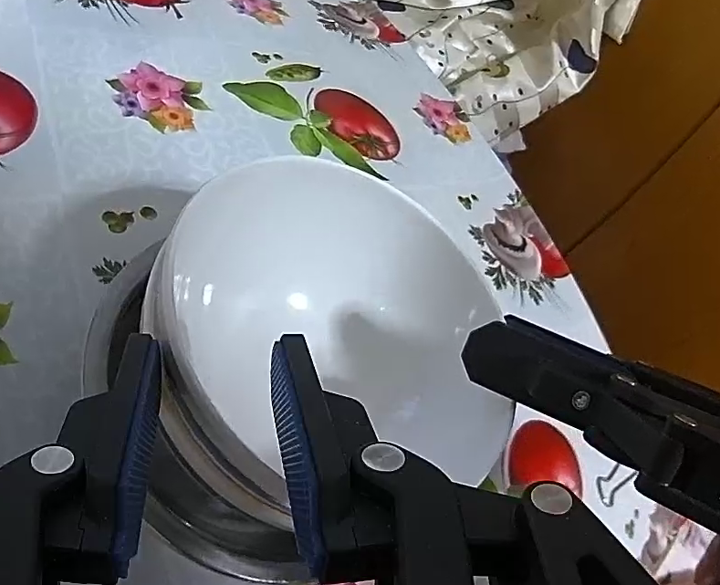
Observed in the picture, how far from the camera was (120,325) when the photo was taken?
161 mm

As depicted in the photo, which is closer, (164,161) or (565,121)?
(164,161)

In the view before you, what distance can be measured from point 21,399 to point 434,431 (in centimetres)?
13.6

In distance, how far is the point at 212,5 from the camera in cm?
36.1

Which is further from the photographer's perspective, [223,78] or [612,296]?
[612,296]

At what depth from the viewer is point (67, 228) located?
0.674 ft

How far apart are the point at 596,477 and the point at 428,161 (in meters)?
0.245

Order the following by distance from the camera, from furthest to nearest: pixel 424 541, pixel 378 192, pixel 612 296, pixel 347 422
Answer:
pixel 612 296, pixel 378 192, pixel 347 422, pixel 424 541

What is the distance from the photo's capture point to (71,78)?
9.73 inches

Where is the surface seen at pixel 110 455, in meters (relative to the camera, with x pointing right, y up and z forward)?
(-0.037, -0.027, 0.079)

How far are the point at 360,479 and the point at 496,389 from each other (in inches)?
3.35

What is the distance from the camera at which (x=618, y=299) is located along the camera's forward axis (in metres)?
1.021

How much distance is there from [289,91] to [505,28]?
454 mm

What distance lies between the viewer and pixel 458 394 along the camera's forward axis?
0.177 meters

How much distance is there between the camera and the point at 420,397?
181 mm

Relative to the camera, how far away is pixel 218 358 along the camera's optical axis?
0.155m

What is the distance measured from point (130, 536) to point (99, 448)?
0.016 meters

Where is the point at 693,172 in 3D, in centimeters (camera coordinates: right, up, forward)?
(61.4, 17.9, 86.7)

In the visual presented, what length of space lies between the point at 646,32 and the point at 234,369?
1.038 metres

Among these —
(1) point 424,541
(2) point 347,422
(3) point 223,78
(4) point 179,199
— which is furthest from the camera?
(3) point 223,78

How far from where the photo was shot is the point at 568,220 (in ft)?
3.508

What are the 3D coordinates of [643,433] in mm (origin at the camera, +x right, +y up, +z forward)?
(70, -35, 121)

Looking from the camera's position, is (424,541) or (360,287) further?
(360,287)
